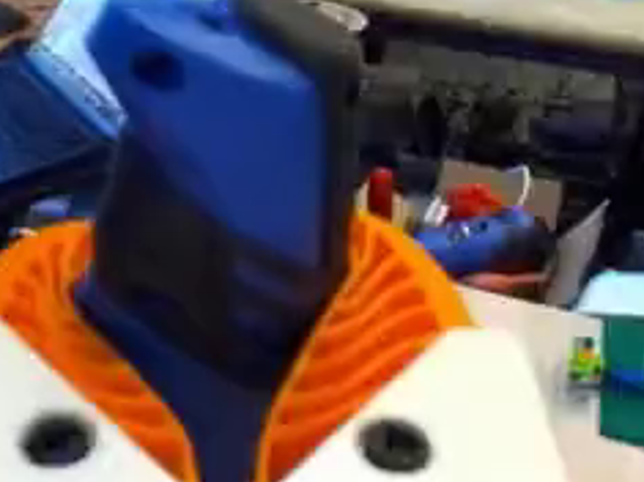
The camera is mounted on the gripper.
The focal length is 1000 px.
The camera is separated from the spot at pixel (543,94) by 325.7 centimeters.
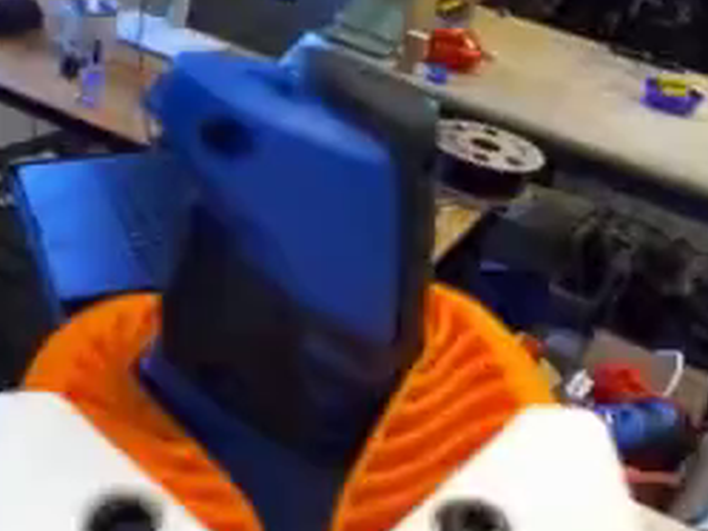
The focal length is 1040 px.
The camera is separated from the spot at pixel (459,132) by 180.9 centimeters.
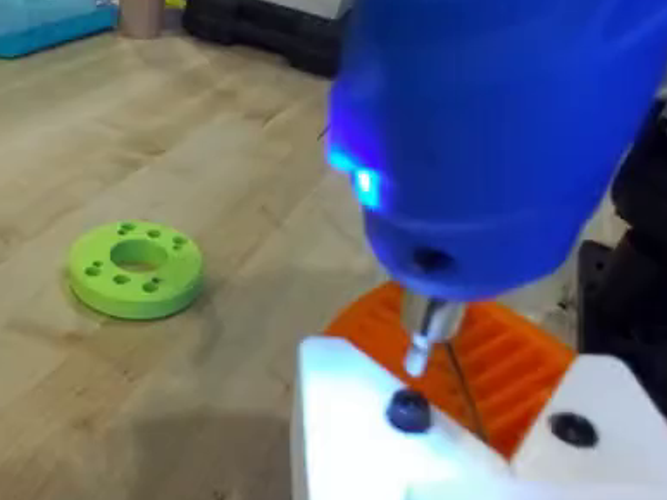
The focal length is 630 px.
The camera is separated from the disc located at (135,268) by 42.1 centimeters.
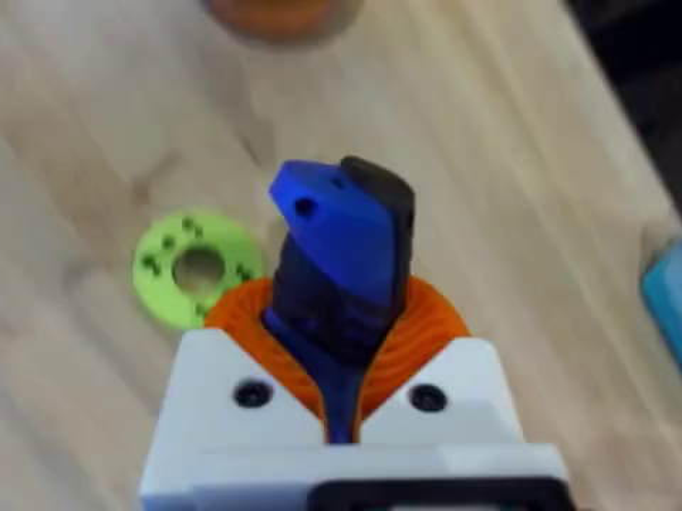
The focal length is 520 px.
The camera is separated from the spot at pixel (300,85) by 40.2 centimeters.
